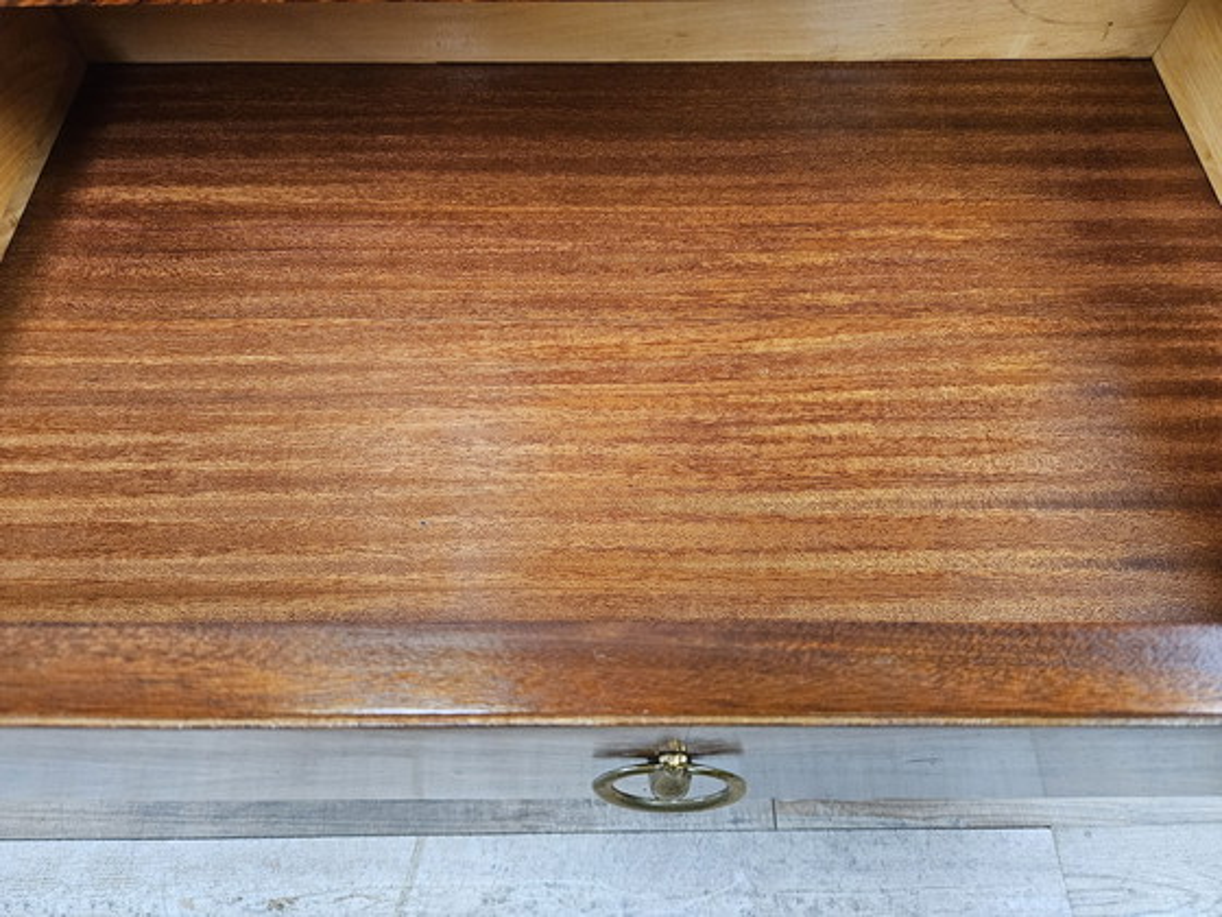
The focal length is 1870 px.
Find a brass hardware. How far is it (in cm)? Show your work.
Position in the image: (671, 784)
Edges: (594, 782), (745, 784)
Size in pixels = √((745 - 594)² + (784 - 782)²) = 151 px
Physical size ≈ 4.8 cm
Distance from the camera = focal length × physical size / size in pixels = 1870 × 4.8 / 151 = 59.4 cm
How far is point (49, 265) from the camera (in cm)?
68.6
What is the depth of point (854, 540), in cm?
60.8
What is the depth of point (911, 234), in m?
0.693
